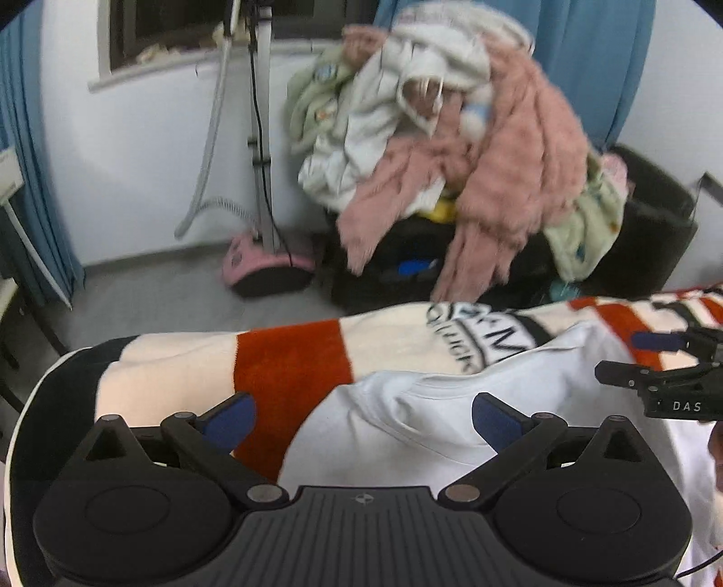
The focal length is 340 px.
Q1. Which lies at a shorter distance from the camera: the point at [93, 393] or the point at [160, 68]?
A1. point at [93, 393]

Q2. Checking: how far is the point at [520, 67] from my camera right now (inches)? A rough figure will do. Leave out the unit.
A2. 21

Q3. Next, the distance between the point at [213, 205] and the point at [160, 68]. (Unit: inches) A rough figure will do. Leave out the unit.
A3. 22

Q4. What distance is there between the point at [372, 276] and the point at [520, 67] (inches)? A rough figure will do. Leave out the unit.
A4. 26

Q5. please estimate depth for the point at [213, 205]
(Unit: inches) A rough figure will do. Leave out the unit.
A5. 42

